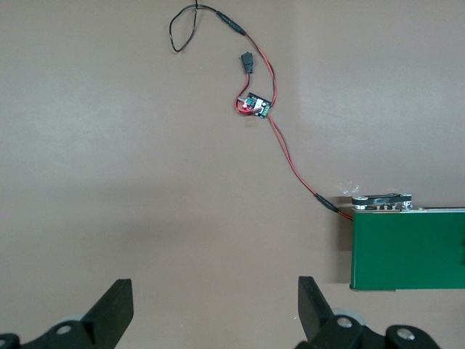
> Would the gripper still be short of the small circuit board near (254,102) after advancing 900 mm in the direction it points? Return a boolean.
False
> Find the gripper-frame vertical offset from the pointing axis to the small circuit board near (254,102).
Up: 176 mm
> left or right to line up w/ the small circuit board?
Right
